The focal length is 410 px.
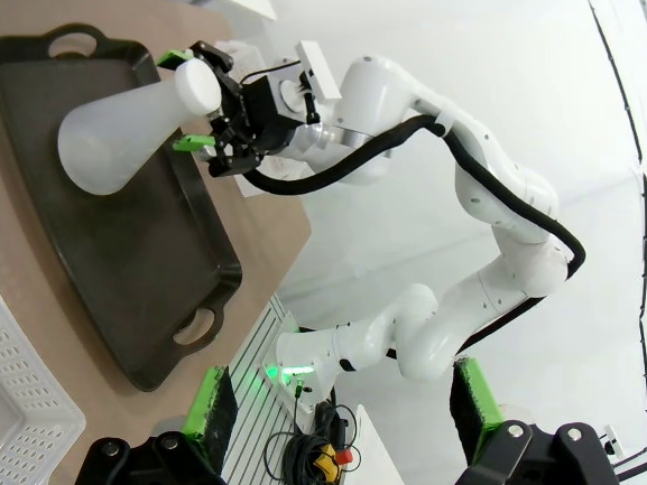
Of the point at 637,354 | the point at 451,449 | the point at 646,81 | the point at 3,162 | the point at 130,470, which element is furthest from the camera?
the point at 451,449

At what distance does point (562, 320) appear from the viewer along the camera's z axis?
1628mm

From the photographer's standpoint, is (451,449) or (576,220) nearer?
(576,220)

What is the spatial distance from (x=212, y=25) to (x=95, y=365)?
78.7 cm

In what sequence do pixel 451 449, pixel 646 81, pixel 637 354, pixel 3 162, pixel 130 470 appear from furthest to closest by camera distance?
1. pixel 451 449
2. pixel 637 354
3. pixel 646 81
4. pixel 3 162
5. pixel 130 470

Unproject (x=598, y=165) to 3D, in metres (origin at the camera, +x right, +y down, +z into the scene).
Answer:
(1.110, -0.319, 1.369)

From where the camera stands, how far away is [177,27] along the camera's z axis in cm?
66.3

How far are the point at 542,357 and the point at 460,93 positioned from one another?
1.277m

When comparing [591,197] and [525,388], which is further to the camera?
[525,388]

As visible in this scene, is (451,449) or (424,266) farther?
(451,449)

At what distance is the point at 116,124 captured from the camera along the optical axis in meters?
0.339

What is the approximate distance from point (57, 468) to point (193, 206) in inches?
15.79

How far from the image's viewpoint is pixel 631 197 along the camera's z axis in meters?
1.364

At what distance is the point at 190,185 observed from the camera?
56.1 cm

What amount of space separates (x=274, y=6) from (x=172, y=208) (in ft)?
4.237

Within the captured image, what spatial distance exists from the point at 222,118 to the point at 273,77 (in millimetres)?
75

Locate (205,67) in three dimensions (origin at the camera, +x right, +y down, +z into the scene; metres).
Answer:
(-0.111, -0.165, 0.349)

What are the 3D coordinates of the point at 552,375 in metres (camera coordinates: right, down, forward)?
(1.145, 0.665, 1.743)

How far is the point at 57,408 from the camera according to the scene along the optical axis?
228 mm

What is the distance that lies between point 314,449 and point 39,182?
0.904 metres

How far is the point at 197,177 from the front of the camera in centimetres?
56.0

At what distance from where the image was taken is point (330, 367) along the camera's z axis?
956 mm

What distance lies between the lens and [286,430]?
940mm
